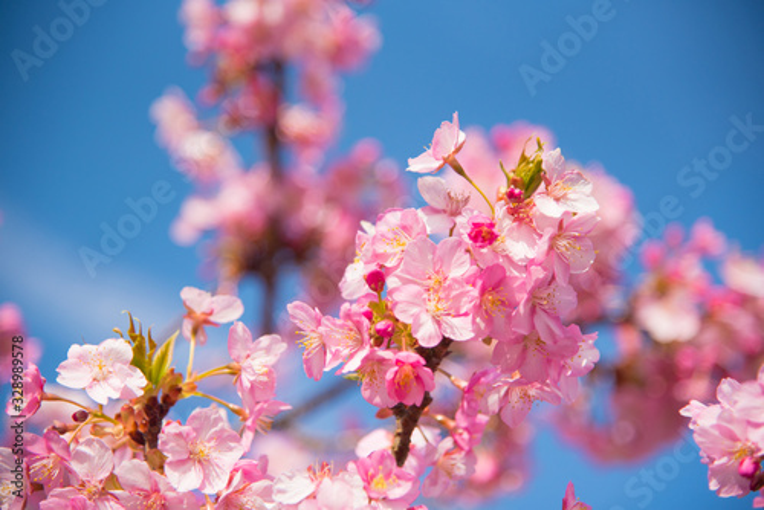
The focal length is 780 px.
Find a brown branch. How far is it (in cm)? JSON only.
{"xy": [416, 411], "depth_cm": 26.3}
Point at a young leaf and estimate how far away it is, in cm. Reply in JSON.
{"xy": [162, 361], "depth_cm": 27.8}
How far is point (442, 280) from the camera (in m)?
0.249
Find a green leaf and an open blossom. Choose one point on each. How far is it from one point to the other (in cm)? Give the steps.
Green leaf: pixel (138, 347), depth ~ 27.3 cm
Open blossom: pixel (103, 371), depth ~ 26.3 cm
Gap across the image ~ 1.1 cm
Depth gap = 27.3 - 26.3 = 1.0 cm
Distance = sqrt(gap across the image**2 + depth gap**2) = sqrt(1.1**2 + 1.0**2) = 1.5 cm
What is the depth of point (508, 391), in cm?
26.7
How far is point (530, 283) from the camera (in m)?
0.240
